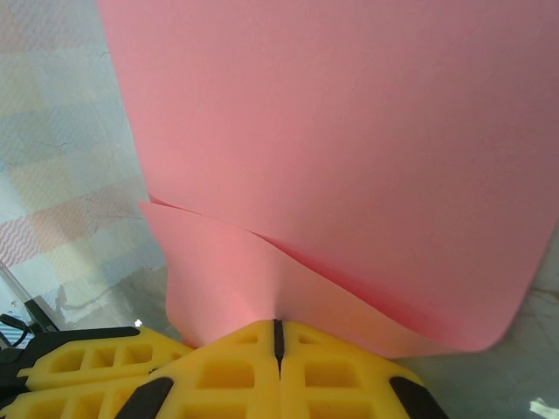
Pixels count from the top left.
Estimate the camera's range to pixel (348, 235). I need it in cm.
I'd estimate 7 centimeters.
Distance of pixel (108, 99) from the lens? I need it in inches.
It's about 4 inches away.
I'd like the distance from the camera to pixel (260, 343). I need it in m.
Roughly 0.08 meters.
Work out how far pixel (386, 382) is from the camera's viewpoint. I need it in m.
Pixel (386, 382) sits about 0.06 meters away.
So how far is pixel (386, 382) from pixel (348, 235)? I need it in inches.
I get 1 inch.
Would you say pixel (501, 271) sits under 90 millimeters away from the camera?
yes
